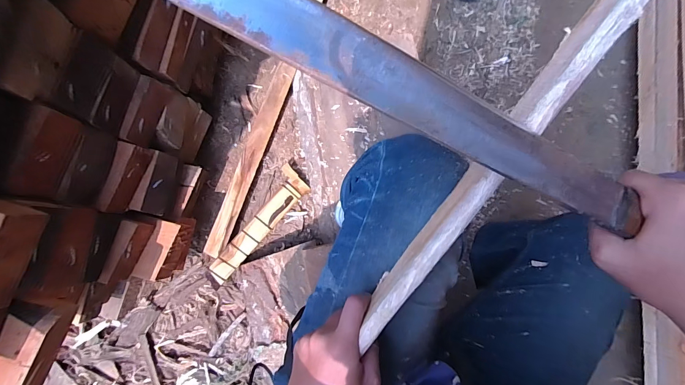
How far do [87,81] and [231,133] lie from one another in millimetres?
402

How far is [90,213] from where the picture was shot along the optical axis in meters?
0.544

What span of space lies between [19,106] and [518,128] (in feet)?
1.928

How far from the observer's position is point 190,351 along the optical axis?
0.877 metres

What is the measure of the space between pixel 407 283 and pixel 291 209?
63.3cm

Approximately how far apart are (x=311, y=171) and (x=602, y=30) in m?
0.702

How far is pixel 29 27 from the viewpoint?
1.411 feet

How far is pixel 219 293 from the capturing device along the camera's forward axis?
2.859 ft

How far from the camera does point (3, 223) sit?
0.383 m

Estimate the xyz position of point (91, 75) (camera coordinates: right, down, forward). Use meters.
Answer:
(-0.384, -0.179, 0.522)

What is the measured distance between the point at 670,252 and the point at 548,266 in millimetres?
296

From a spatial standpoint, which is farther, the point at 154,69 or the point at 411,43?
the point at 411,43

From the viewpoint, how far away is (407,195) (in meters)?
0.319

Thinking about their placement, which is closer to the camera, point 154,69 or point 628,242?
point 628,242

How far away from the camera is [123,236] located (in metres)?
0.631

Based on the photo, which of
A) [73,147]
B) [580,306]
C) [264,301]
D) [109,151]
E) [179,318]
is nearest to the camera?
[580,306]

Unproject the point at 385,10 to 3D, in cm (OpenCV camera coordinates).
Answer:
(12.0, -50.6, 94.9)

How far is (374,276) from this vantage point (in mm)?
351

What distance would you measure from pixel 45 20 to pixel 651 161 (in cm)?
108.1

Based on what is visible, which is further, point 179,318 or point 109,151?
point 179,318

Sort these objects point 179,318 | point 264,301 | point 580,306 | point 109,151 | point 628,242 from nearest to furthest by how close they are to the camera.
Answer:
point 628,242 < point 580,306 < point 109,151 < point 264,301 < point 179,318

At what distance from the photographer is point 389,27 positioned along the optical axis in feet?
3.090

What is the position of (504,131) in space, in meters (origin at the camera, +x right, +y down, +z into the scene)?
(0.105, -0.040, 0.222)
